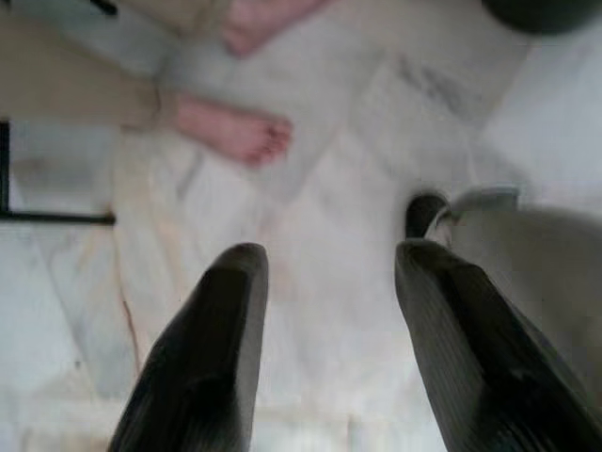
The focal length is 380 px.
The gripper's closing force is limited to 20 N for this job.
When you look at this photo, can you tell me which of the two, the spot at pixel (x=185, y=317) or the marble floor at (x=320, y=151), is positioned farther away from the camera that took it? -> marble floor at (x=320, y=151)
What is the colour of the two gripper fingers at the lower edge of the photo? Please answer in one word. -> Black
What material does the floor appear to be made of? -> Polished stone, likely marble
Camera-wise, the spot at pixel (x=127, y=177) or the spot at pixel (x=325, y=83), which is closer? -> spot at pixel (x=325, y=83)
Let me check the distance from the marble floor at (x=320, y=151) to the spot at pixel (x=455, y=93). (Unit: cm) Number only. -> 23.6
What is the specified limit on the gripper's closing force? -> 20 N
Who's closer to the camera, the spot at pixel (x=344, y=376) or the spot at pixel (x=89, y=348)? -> spot at pixel (x=344, y=376)
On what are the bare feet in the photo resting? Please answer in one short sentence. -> The bare feet are resting on a pale tiled floor.
